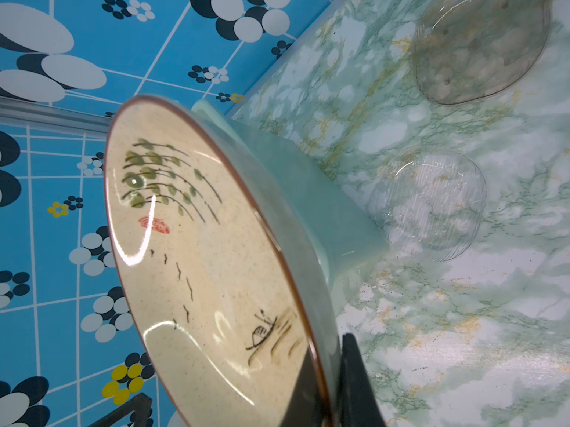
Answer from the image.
Depth-wise, the spot at (81,10) exceeds the cream plate located at (202,281) by 28.8 cm.
For the spot at (74,390) versus the spot at (298,384), closer to the camera is the spot at (298,384).
In camera coordinates, the spot at (549,338) has a depth of 23.2 cm.
The spot at (549,338) lies at a distance from the cream plate located at (202,281) of about 36.0 cm.
Of the spot at (254,371) and the spot at (472,321), the one farther from the camera is the spot at (472,321).
The spot at (476,353) has a depth from the camera of 28.4 cm.
Measured point to point, the spot at (81,10) and the spot at (74,390) are 66.5 cm apart.
